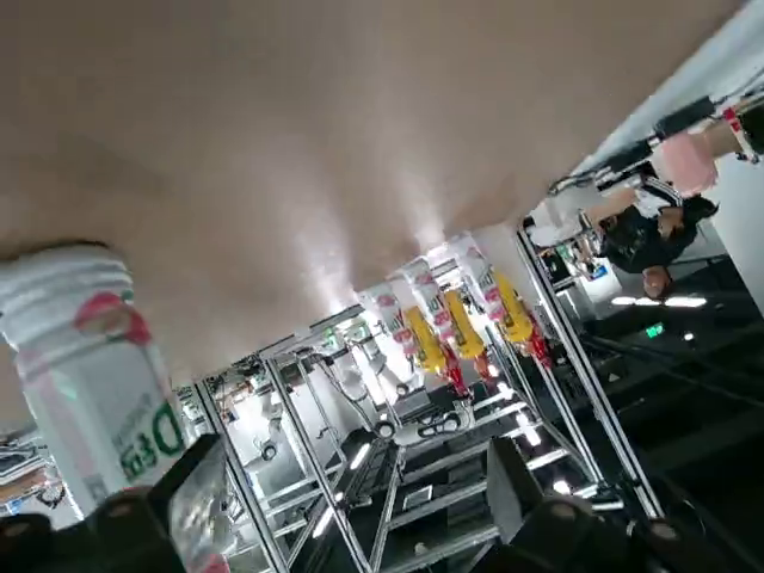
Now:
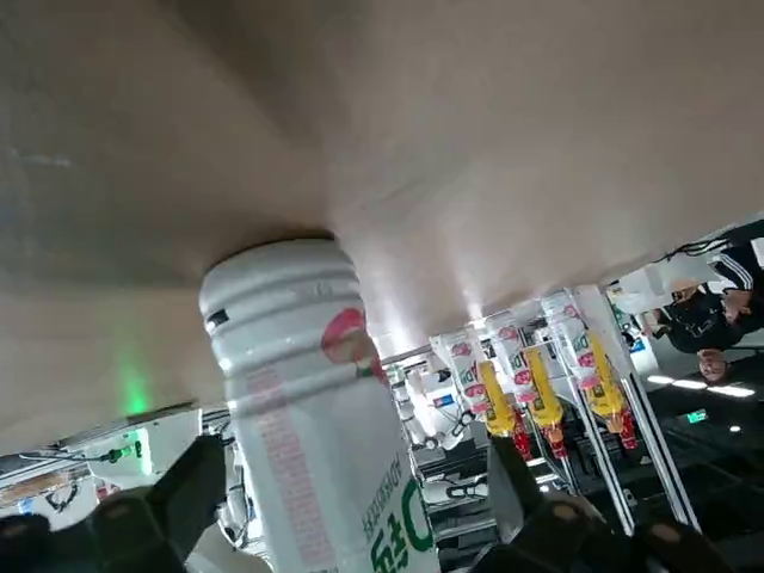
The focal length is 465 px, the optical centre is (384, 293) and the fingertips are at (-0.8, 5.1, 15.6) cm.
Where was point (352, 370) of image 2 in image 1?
[101, 338]
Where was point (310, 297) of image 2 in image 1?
[61, 290]
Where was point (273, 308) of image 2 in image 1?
[30, 302]
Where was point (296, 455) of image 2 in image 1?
[61, 403]
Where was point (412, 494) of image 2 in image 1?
[162, 418]
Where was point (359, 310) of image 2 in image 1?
[116, 294]
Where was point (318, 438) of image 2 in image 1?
[74, 389]
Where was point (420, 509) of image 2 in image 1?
[171, 427]
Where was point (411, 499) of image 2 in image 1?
[159, 421]
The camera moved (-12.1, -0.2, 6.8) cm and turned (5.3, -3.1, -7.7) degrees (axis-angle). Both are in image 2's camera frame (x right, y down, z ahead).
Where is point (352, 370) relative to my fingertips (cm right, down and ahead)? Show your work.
Match in image 1: (101, 338)
Lens distortion: small
With the camera's turn undone = (101, 338) rotated by (-5.3, 3.1, 7.7) degrees = (126, 344)
Disparity in x = 126 - 352 = -226 px
Pixels from centre = 126 - 384 = -258 px
Depth = (focal length · move right - pixels from centre · move ahead) / disparity = (465 · (-12.1) - (-258) · 6.8) / (-226) = (-5626.5 - (-1754.4)) / (-226) = -3872.1 / (-226) = 17.1 cm
Right of the camera = (x - centre x) · depth / focal length = (352 - 384) · 17.1 / 465 = -1.2 cm
Down from the camera = (y - centre y) · depth / focal length = (370 - 293) · 17.1 / 465 = 2.8 cm
From the fingertips = (right, down, depth) - fingertips = (-1.2, 2.8, 17.1) - (-0.8, 5.1, 15.6) = (-0.4, -2.3, 1.5) cm
Is that point where the fingertips would close? no
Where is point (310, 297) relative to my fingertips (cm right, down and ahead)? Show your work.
Match in image 1: (61, 290)
Lens distortion: small
With the camera's turn undone = (61, 290) rotated by (-5.3, 3.1, 7.7) degrees = (97, 292)
Disparity in x = 97 - 310 = -213 px
Pixels from centre = 97 - 384 = -287 px
Depth = (focal length · move right - pixels from centre · move ahead) / disparity = (465 · (-12.1) - (-287) · 6.8) / (-213) = (-5626.5 - (-1951.6)) / (-213) = -3674.9 / (-213) = 17.3 cm
Right of the camera = (x - centre x) · depth / focal length = (310 - 384) · 17.3 / 465 = -2.8 cm
Down from the camera = (y - centre y) · depth / focal length = (297 - 293) · 17.3 / 465 = 0.1 cm
From the fingertips = (right, down, depth) - fingertips = (-2.8, 0.1, 17.3) - (-0.8, 5.1, 15.6) = (-2.0, -5.0, 1.7) cm
Is that point where the fingertips would close? no
